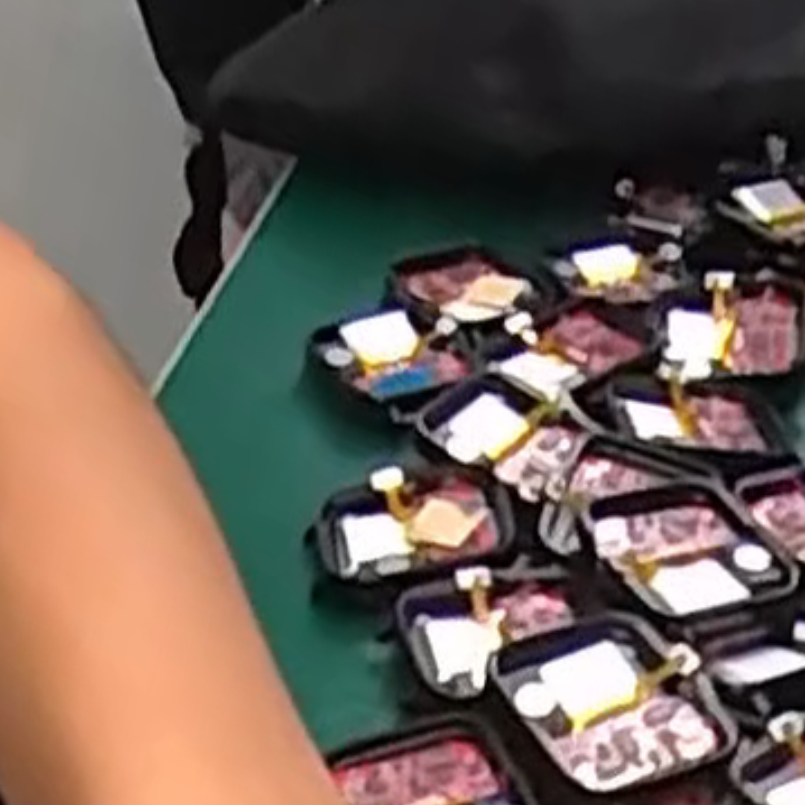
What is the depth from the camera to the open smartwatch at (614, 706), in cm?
32.6
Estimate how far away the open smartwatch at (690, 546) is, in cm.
36.8
